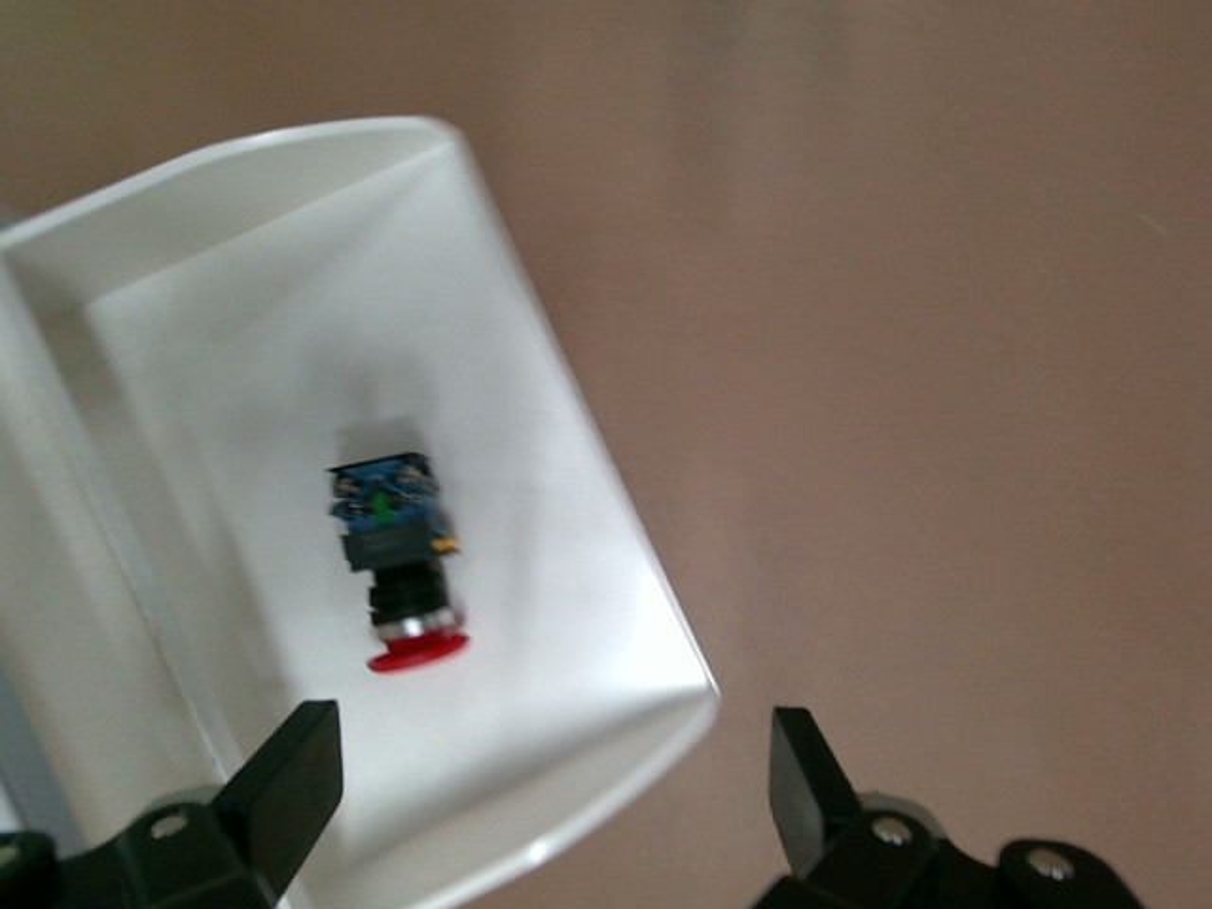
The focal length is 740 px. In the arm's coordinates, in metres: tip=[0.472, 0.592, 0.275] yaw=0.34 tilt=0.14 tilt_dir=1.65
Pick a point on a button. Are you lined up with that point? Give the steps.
Button: pixel (398, 565)
Going straight down, the gripper lands at: (569, 608)
Error right in the image ≈ -0.068 m
Error up in the image ≈ 0.021 m
Image right, in the arm's axes = (cos(yaw), sin(yaw)) = (cos(0.34), sin(0.34)) = (0.943, 0.333)
Image up, in the arm's axes = (-sin(yaw), cos(yaw)) = (-0.333, 0.943)
Move = error right × image right + error up × image up = -0.068 × (0.943, 0.333) + 0.021 × (-0.333, 0.943) = (-0.071, -0.003) m
Target = tip + move = (0.472, 0.592) + (-0.071, -0.003) = (0.401, 0.589) m
Length of the move = √((-0.071)² + (-0.003)²) = 0.071 m
Lined up (within 0.02 m)? 0.071 ≥ 0.02, so no
